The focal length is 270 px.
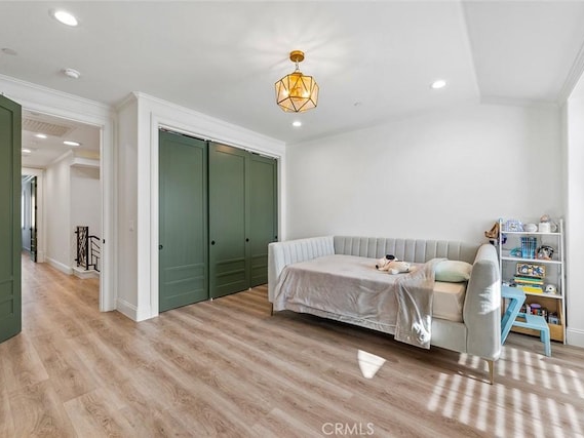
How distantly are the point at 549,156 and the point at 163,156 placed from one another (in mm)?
4506

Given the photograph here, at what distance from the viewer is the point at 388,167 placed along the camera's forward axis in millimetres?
4148

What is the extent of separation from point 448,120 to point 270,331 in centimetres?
349

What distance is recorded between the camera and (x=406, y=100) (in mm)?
3336

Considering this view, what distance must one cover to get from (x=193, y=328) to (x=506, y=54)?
3938 millimetres

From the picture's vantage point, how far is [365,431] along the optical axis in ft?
5.19

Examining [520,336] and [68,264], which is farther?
[68,264]

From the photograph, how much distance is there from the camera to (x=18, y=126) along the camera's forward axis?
2803 millimetres

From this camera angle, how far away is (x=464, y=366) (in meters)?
2.26

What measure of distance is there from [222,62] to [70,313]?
3.51 m

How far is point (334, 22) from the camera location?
6.49 feet

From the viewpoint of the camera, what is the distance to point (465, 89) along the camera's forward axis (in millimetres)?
3060

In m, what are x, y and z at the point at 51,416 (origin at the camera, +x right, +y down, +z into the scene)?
(-1.48, 1.22, 1.69)

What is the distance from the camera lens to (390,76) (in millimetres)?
2764

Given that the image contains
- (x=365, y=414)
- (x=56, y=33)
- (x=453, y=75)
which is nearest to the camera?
(x=365, y=414)

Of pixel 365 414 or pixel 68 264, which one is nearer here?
pixel 365 414

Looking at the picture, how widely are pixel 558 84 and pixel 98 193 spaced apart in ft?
27.1

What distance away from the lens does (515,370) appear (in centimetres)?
219

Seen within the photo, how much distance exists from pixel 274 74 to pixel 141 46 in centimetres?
117

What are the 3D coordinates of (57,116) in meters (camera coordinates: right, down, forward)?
(-2.66, -1.16, 3.12)

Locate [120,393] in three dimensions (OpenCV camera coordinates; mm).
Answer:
(-1198, 1220, 1917)

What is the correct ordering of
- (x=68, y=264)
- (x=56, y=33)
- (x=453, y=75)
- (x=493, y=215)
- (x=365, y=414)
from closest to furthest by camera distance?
(x=365, y=414)
(x=56, y=33)
(x=453, y=75)
(x=493, y=215)
(x=68, y=264)

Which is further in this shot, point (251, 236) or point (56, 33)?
point (251, 236)
